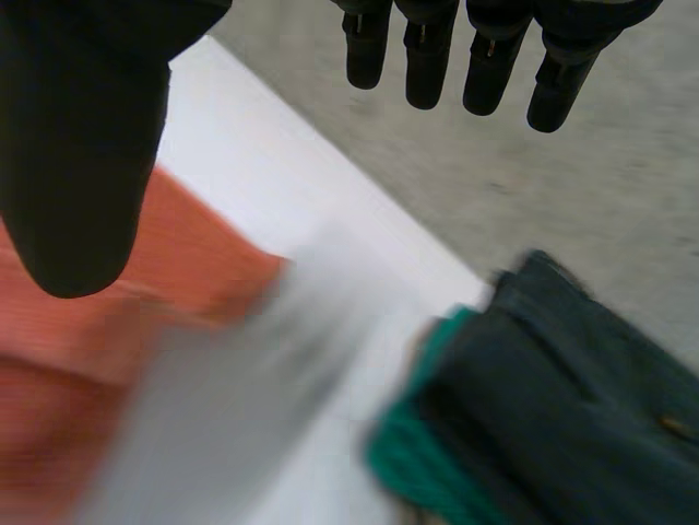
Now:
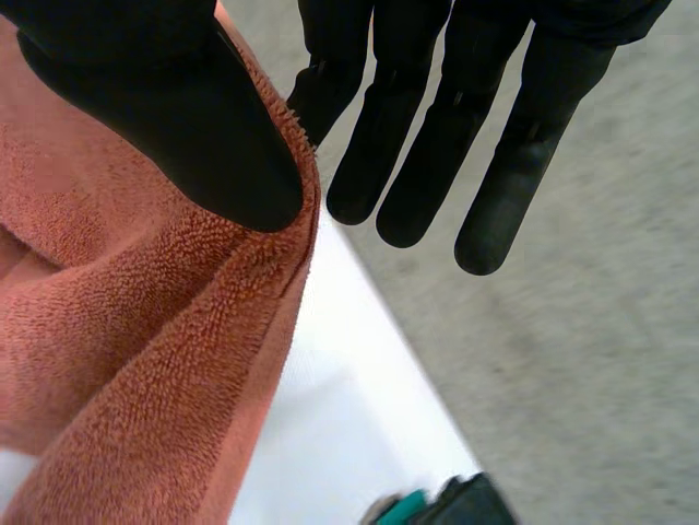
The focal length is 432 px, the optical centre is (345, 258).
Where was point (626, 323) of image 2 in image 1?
[624, 80]
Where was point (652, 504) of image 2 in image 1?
[683, 266]
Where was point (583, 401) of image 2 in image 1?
[594, 187]
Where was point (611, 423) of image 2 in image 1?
[627, 199]
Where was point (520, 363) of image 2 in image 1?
[518, 171]
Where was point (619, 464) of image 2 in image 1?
[644, 238]
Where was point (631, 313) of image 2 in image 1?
[628, 66]
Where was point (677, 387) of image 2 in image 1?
[691, 132]
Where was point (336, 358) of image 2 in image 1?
[322, 213]
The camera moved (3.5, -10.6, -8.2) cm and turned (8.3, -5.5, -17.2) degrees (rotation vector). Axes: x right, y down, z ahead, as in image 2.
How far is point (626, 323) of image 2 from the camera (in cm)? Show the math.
In image 1: (624, 80)
Lens distortion: small
Without the rotation = (624, 80) rotated by (-8.3, 5.5, 17.2) degrees = (709, 237)
Disparity in y = 237 − 323 = -86 px
Pixels from centre = 237 − 258 = -21 px
Depth = (focal length × move down − pixels from centre × move ahead) ÷ disparity = (432 × (-10.6) − (-21) × (-8.2)) ÷ (-86) = (-4579.2 − 172.2) ÷ (-86) = -4751.4 ÷ (-86) = 55.2 cm
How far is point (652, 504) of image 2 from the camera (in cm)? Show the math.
In image 1: (683, 266)
Lens distortion: small
Without the rotation = (683, 266) rotated by (-8.3, 5.5, 17.2) degrees = (738, 451)
Disparity in x = 738 − 652 = 86 px
Pixels from centre = 738 − 345 = 393 px
Depth = (focal length × move right − pixels from centre × move ahead) ÷ disparity = (432 × 3.5 − 393 × (-8.2)) ÷ 86 = (1512 − (-3222.6)) ÷ 86 = 4734.6 ÷ 86 = 55.1 cm
